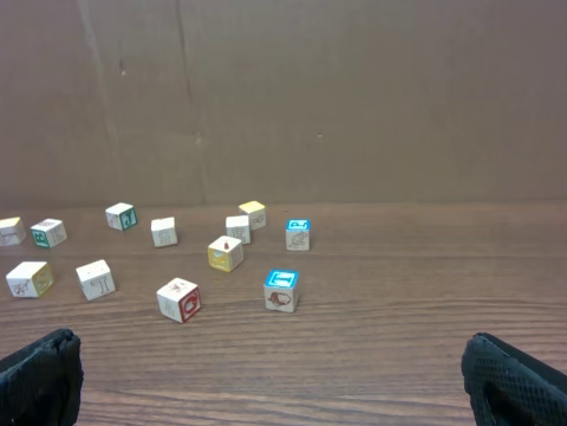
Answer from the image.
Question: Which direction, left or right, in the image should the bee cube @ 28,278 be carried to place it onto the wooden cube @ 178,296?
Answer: right

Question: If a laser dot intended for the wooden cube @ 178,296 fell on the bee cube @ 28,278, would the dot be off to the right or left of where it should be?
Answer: left

